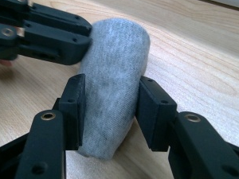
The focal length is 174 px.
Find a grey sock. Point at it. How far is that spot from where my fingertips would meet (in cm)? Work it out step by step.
Where the fingertips would meet: pixel (109, 93), depth ≈ 11.2 cm
Grey sock: pixel (112, 80), depth ≈ 8.3 cm
Forward = object depth - fingertip depth = 8.3 - 11.2 = -2.9 cm
Right of the fingertips ≈ -0.1 cm
Down from the fingertips ≈ -0.8 cm
Distance = sqrt(forward^2 + right^2 + down^2) = sqrt((-2.9)^2 + (-0.1)^2 + (-0.8)^2) = 3.0 cm
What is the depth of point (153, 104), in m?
0.069
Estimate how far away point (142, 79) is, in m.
0.087
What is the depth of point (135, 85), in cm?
8.3
